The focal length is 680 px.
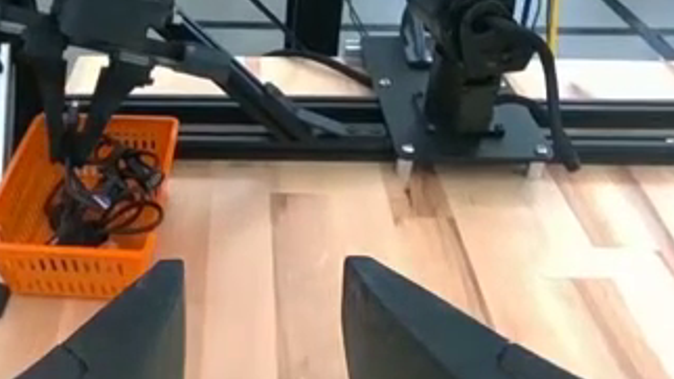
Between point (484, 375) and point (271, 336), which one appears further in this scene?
point (271, 336)

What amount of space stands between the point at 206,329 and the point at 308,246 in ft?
0.349

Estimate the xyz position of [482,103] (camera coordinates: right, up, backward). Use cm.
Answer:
(11.3, 7.0, -57.7)

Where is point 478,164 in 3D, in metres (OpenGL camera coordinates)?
(0.108, 0.020, -0.570)

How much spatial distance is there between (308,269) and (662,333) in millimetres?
223

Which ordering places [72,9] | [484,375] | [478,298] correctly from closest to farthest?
[484,375] → [72,9] → [478,298]

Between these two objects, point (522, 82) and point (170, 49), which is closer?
point (170, 49)

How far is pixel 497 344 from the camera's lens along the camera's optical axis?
81 mm

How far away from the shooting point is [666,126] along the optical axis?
0.652 metres

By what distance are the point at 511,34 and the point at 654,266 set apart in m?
0.190

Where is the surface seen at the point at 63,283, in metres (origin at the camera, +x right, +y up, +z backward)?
(-0.176, -0.061, -0.416)

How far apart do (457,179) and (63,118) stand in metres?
0.318

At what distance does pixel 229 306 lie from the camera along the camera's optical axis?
0.444 meters

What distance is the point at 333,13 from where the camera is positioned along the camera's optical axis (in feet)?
3.729

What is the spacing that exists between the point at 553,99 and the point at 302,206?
0.707ft

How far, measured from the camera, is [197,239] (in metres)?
0.491

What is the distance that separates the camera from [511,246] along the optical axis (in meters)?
0.522

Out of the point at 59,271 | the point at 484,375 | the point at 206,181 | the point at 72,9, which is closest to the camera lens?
the point at 484,375

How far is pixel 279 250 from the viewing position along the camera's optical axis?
1.610 feet

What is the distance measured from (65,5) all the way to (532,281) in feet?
1.158

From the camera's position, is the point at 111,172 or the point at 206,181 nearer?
the point at 111,172

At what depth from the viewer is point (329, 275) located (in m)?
0.478

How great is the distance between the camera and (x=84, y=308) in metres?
0.426
